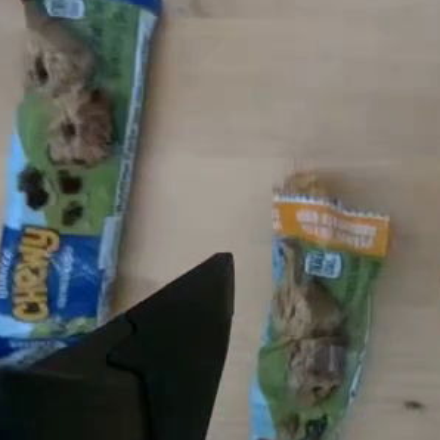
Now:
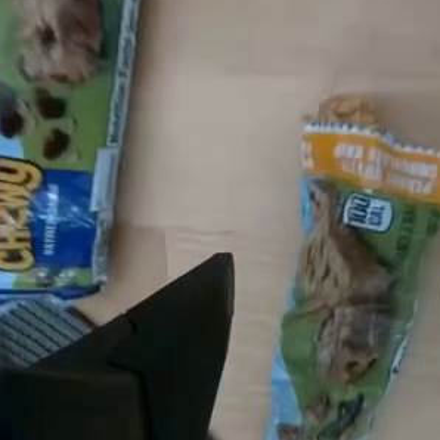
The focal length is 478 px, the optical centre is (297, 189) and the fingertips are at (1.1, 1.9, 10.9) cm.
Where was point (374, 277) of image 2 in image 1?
[330, 315]
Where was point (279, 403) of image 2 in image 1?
[257, 423]
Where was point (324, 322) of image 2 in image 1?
[292, 354]
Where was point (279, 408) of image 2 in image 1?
[257, 427]
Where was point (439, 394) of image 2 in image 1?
[391, 414]
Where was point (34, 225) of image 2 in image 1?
[51, 281]
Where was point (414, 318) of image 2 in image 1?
[365, 348]
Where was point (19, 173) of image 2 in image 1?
[42, 238]
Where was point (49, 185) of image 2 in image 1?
[65, 247]
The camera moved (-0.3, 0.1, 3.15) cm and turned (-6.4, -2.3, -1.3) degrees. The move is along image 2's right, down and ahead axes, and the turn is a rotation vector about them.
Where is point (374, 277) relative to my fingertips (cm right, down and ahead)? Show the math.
Match in image 1: (330, 315)
Lens distortion: small
With the camera's turn undone = (330, 315) rotated by (6.4, 2.3, 1.3) degrees = (346, 261)
Disparity in x = 346 - 374 = -28 px
Pixels from centre = 346 - 297 = 49 px
Depth = (focal length * move right - pixels from centre * move ahead) / disparity = (478 * (-0.3) - 49 * 3.15) / (-28) = (-143.4 - 154.35) / (-28) = -297.75 / (-28) = 10.6 cm
Right of the camera = (x - centre x) * depth / focal length = (374 - 297) * 10.6 / 478 = 1.7 cm
Down from the camera = (y - centre y) * depth / focal length = (277 - 189) * 10.6 / 478 = 2.0 cm
Offset = (right, down, depth) - fingertips = (1.7, 2.0, 10.6) - (1.1, 1.9, 10.9) = (0.6, 0.1, -0.3) cm
Would the fingertips close on that exact spot? yes
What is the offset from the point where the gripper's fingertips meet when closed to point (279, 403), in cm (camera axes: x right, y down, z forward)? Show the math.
Match in image 1: (257, 423)
Lens distortion: small
With the camera's turn undone = (257, 423) rotated by (6.4, 2.3, 1.3) degrees = (273, 359)
Disparity in y = 359 - 403 = -44 px
Pixels from centre = 359 - 189 = 170 px
Depth = (focal length * move down - pixels from centre * move ahead) / disparity = (478 * 0.1 - 170 * 3.15) / (-44) = (47.8 - 535.5) / (-44) = -487.7 / (-44) = 11.1 cm
Right of the camera = (x - centre x) * depth / focal length = (279 - 297) * 11.1 / 478 = -0.4 cm
Down from the camera = (y - centre y) * depth / focal length = (403 - 189) * 11.1 / 478 = 5.0 cm
Offset = (right, down, depth) - fingertips = (-0.4, 5.0, 11.1) - (1.1, 1.9, 10.9) = (-1.5, 3.1, 0.2) cm
Would the fingertips close on that exact spot? no
